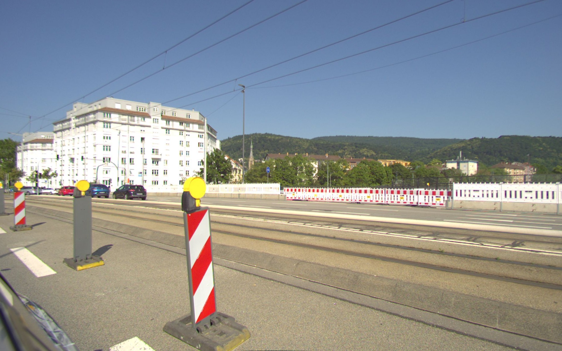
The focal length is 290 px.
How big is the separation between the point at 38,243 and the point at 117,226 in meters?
1.92

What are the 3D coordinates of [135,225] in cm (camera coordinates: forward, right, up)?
(856, -413, -146)

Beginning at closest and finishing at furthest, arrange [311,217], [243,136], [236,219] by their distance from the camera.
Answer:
[236,219] → [311,217] → [243,136]

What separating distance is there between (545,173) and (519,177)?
138 cm

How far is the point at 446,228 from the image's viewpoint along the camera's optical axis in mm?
7715

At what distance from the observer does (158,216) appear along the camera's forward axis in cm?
1111

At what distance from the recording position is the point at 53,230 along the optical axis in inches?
354

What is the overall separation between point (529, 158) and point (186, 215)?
19.0 meters

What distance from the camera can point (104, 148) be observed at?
7302cm

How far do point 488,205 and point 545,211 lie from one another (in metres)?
2.20

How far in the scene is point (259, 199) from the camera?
26486mm

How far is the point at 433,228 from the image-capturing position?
7.68 metres

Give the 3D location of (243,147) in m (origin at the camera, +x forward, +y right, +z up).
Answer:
(33.10, -3.73, 3.00)

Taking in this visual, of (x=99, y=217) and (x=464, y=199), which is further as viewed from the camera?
(x=464, y=199)

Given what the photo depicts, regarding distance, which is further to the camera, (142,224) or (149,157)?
(149,157)

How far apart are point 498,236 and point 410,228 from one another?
1890 millimetres

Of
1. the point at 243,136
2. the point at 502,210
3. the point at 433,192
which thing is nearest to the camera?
the point at 502,210

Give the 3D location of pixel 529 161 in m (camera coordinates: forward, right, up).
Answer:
(16.76, 14.48, 0.70)

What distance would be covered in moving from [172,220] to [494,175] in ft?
76.7

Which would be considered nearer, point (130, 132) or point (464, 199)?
point (464, 199)

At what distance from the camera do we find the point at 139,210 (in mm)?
13516

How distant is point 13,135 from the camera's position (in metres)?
24.0

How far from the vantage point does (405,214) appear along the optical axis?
1333 cm
